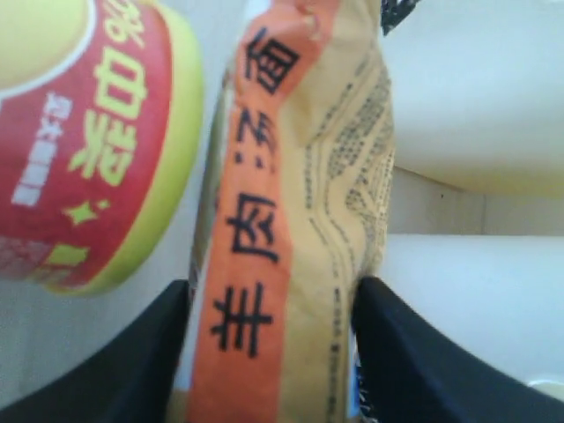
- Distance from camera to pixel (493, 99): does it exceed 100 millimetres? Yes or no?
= Yes.
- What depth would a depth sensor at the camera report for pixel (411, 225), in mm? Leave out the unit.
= 287
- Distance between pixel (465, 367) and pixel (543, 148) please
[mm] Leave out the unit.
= 149
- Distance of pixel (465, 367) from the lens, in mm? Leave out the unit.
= 75
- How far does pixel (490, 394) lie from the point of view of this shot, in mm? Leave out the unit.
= 67
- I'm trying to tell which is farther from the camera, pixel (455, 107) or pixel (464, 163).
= pixel (464, 163)
